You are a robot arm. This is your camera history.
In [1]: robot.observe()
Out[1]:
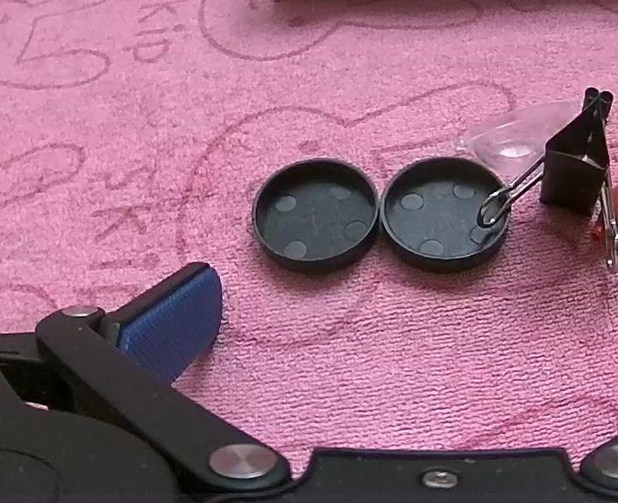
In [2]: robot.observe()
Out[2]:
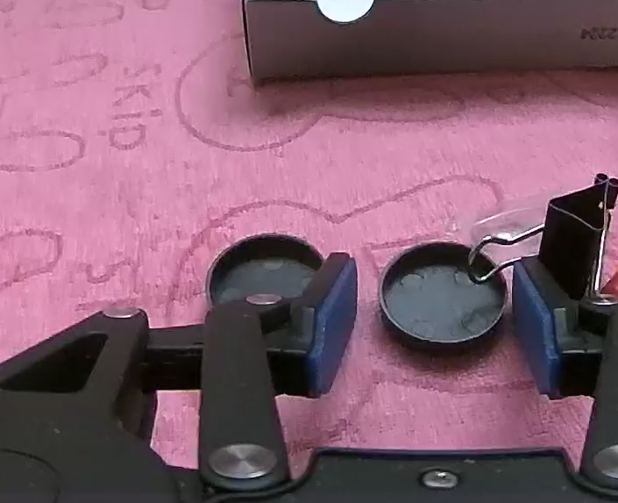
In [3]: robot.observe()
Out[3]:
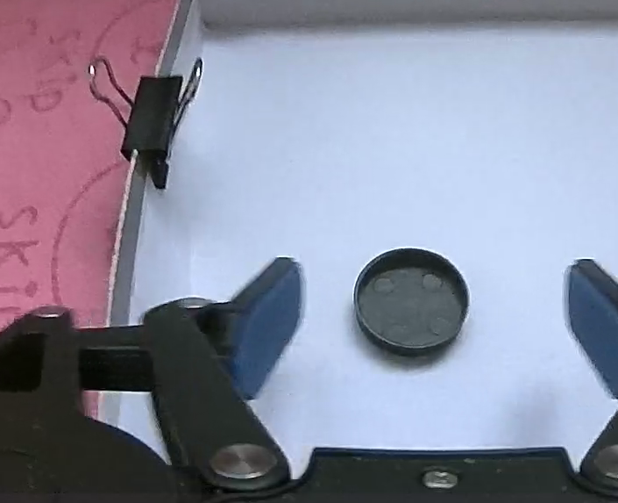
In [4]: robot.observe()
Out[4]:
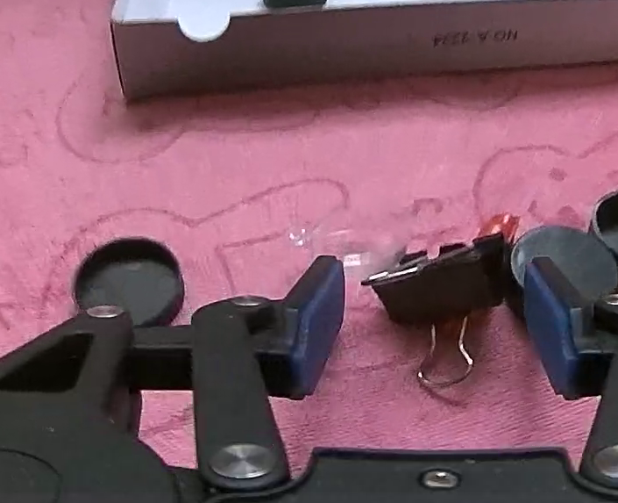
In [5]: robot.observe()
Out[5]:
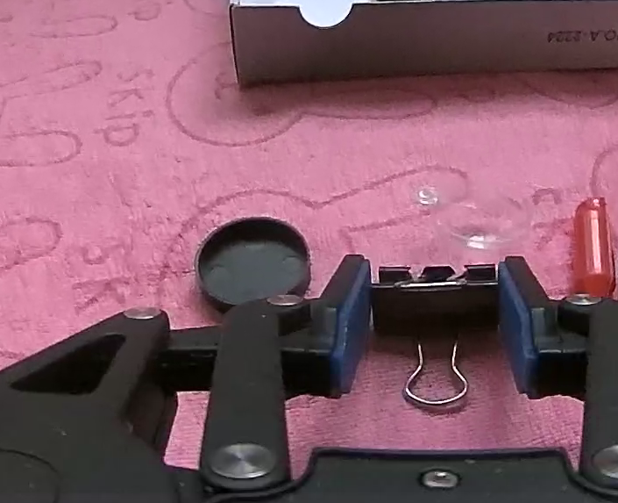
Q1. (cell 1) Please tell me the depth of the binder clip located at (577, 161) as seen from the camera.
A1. around 14.7 cm

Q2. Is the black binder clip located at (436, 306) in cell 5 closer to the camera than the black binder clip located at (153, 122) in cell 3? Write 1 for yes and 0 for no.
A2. 1

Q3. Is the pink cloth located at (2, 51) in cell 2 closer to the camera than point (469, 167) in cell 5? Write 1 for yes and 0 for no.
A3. 0

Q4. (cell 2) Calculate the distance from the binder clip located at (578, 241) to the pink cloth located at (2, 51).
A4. around 27.6 cm

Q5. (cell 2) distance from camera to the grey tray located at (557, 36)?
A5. around 23.0 cm

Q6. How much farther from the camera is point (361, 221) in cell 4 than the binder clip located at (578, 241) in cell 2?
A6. 7.0 cm

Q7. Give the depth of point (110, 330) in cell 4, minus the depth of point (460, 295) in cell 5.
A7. -5.8 cm

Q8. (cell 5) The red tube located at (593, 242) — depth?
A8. around 17.8 cm

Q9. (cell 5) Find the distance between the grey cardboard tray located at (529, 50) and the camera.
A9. around 25.2 cm

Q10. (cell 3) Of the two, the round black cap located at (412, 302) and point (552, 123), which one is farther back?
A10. point (552, 123)

